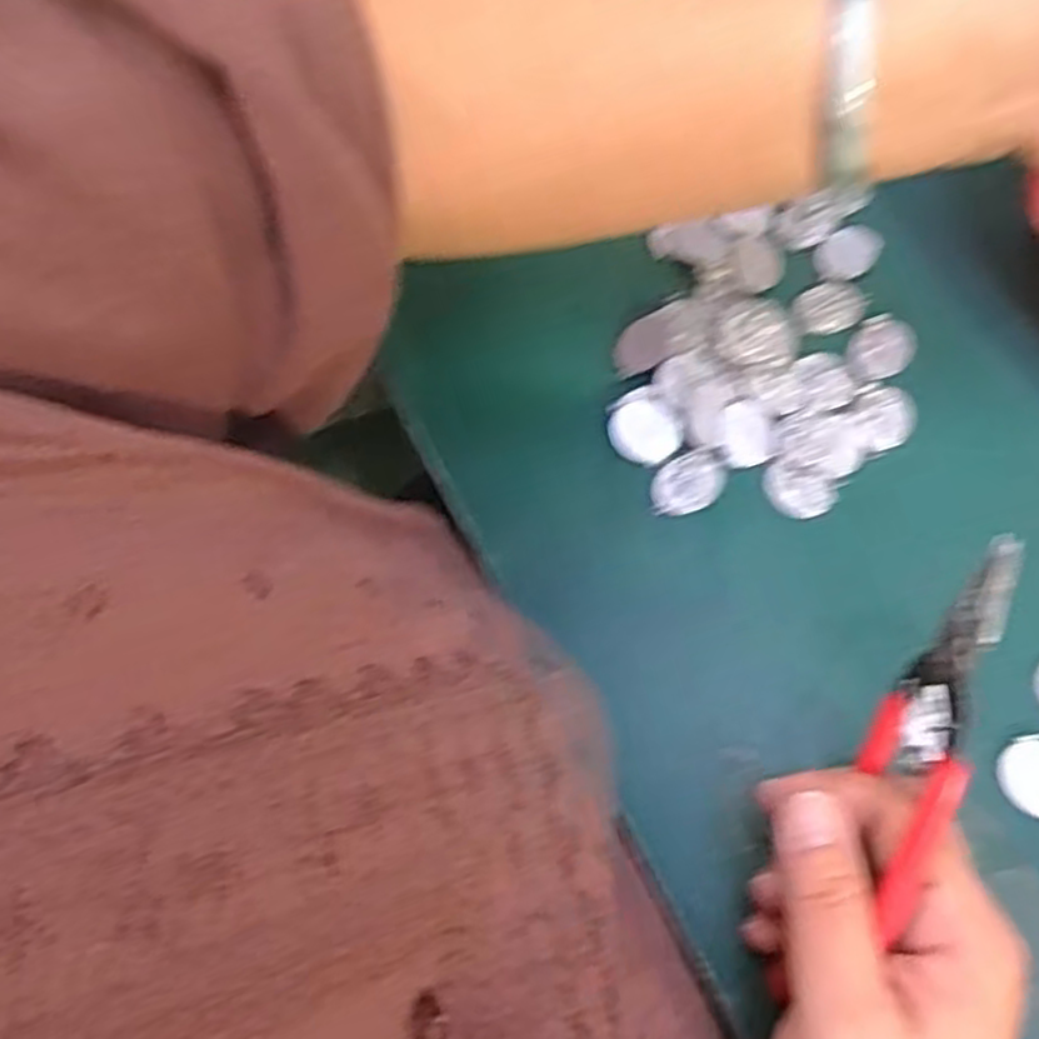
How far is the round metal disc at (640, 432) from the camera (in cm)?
36.0
